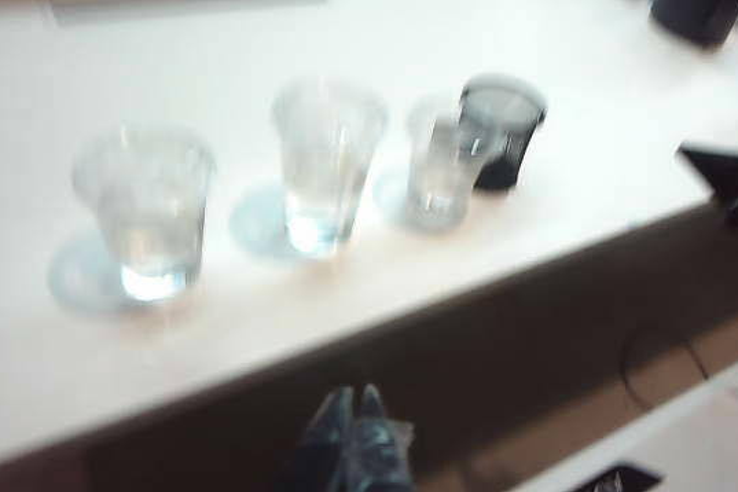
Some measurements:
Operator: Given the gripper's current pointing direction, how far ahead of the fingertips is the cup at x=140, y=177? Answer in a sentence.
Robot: For the fingertips to be even with the cup at x=140, y=177, the arm must advance 322mm.
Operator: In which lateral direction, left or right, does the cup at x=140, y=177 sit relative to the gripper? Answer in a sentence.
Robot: The lateral correction needed for the cup at x=140, y=177 is to the left.
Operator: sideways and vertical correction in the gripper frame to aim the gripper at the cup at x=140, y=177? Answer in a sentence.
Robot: In the gripper's frame, pointing the fingers straight at the cup at x=140, y=177 calls for a shift of 192mm left and 146mm down.
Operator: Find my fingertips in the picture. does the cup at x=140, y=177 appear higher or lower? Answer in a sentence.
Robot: The cup at x=140, y=177 is higher in the picture.
